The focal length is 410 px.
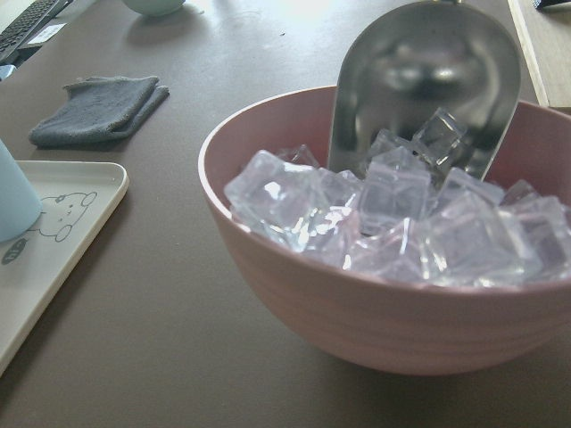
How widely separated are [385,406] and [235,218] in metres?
0.140

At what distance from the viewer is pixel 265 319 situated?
27.0cm

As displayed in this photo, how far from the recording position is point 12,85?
62.1 centimetres

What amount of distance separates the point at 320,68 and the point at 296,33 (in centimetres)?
10.3

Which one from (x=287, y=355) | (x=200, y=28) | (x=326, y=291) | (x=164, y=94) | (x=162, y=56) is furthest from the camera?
(x=200, y=28)

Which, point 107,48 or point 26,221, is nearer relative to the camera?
point 26,221

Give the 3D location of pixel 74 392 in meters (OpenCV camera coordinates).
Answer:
(-0.134, 0.112, 0.263)

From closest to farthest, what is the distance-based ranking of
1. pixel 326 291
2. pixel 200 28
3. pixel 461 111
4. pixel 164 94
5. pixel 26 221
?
pixel 326 291
pixel 461 111
pixel 26 221
pixel 164 94
pixel 200 28

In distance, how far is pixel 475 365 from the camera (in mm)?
156

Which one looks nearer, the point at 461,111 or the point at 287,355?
the point at 461,111

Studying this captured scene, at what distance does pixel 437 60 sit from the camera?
225 millimetres

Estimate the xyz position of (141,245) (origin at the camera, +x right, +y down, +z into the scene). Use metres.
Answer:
(-0.118, 0.024, 0.338)

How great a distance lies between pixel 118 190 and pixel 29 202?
82mm

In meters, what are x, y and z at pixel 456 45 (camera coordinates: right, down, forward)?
(0.091, -0.092, 0.221)

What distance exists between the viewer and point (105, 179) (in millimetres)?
404

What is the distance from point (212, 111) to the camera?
0.453 meters

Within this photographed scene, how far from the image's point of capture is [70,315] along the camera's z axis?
0.305 metres

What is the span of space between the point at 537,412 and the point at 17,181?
41.2cm

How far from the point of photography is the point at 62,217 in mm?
380

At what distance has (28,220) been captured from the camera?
0.375 m

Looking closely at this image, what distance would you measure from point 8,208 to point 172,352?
21.1cm
